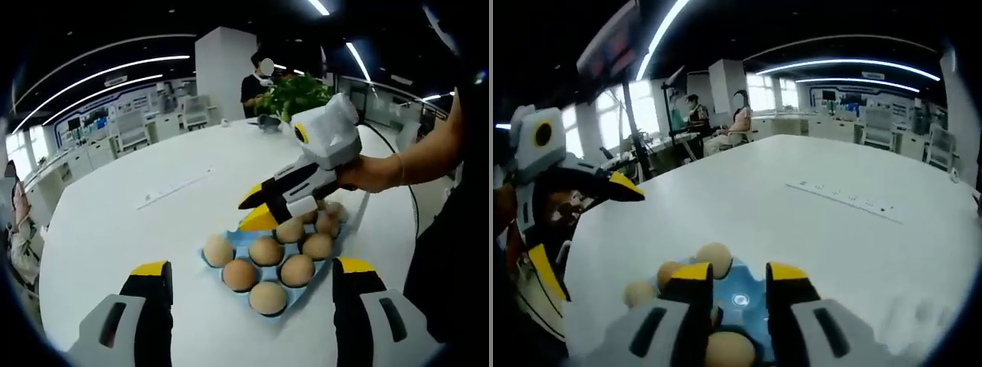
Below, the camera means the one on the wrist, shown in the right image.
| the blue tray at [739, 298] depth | 0.133 meters |
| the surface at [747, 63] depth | 3.936 meters |
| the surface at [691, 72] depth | 3.741 meters |
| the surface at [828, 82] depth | 4.561 meters |
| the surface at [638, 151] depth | 0.670 meters |
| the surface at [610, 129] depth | 2.840 meters |
